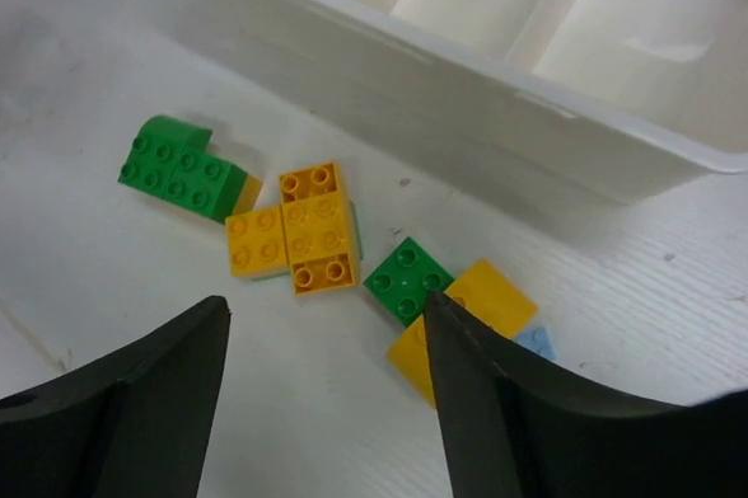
Q: What is the Euclidean distance from the gripper fingertips to the small green square near (407,280)? Give it in centimetres. A rough figure will do.
A: From the fingertips, the distance to the small green square near (407,280) comes to 9 centimetres.
Q: Which direction, left or right, aligns the end effector with the green brick near (181,169)?
A: The side of the gripper that the green brick near (181,169) is on is the left.
Q: would 6 centimetres of forward travel leave the gripper short of the green brick near (181,169)
Reply YES or NO.
A: YES
